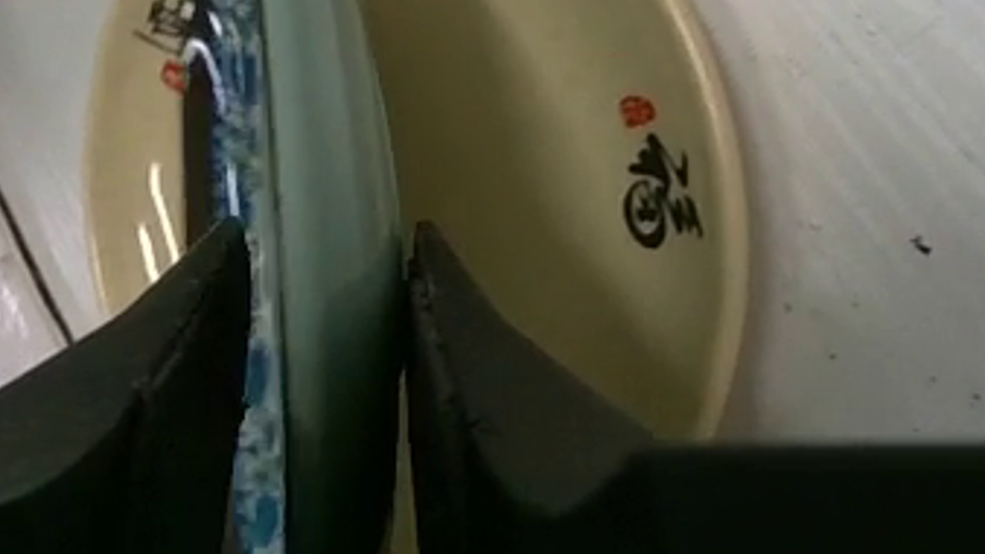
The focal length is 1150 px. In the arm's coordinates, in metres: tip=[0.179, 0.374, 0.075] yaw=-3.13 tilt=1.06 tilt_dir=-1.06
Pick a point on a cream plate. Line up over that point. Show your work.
Cream plate: pixel (552, 83)
Going straight down, the gripper lands at: (560, 217)
Gap right in the picture ≈ -0.002 m
Gap up in the picture ≈ 0.023 m
Picture right, in the arm's axes = (cos(yaw), sin(yaw)) = (cos(-3.13), sin(-3.13)) = (-1.000, -0.012)
Picture up, in the arm's axes = (-sin(yaw), cos(yaw)) = (0.012, -1.000)
Move = gap right × picture right + gap up × picture up = -0.002 × (-1.000, -0.012) + 0.023 × (0.012, -1.000) = (0.002, -0.023) m
New position = tip + move = (0.179, 0.374) + (0.002, -0.023) = (0.181, 0.351) m
Distance to move = √(0.002² + (-0.023)²) = 0.023 m
Already lined up (within 0.02 m)? 0.023 ≥ 0.02, so no
